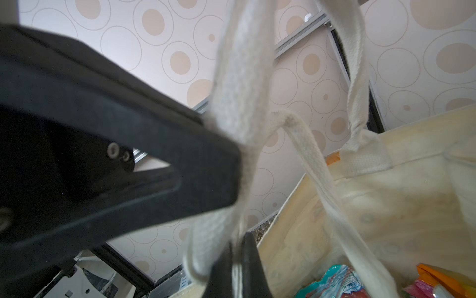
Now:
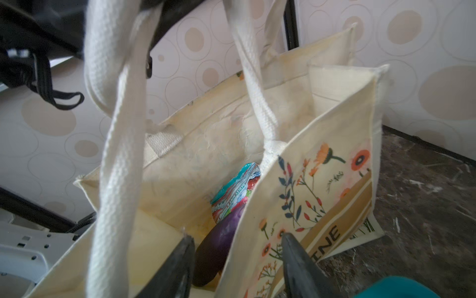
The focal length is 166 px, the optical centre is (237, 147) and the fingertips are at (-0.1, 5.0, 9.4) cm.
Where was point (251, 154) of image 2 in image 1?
[338, 245]
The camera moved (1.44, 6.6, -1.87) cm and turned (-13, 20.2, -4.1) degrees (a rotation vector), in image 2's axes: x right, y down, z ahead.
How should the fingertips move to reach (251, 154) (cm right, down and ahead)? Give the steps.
Same point in image 1: (338, 245)
Lens distortion: small, but non-square pixels can throw off triangulation
Depth ≈ 30.2 cm
Right of the camera ≈ 2.4 cm
Down from the camera ≈ 1.1 cm
Offset = (right, down, depth) - fingertips = (2.4, 1.1, 30.2) - (-0.1, 5.0, 9.4) = (2.5, -3.9, 20.8) cm
Would closing now pinch that exact spot? no
